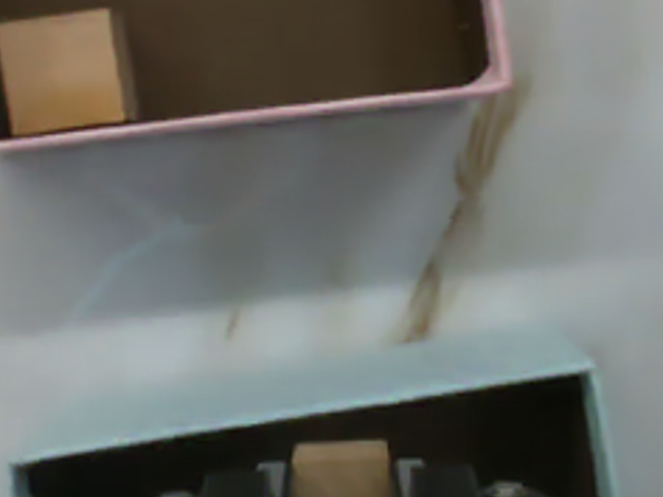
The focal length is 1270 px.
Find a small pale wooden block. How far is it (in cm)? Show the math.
Location: (63, 51)
Edges: (4, 80), (126, 63)
Span in pixels = √((126 − 4)² + (80 − 63)²) = 123 px
Real span ≈ 3.3 cm
Distance from the camera = focal length × real span / span in pixels = 1270 × 3.3 / 123 = 34.1 cm
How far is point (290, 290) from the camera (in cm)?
37.3
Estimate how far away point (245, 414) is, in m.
0.31
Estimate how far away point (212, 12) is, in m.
0.37
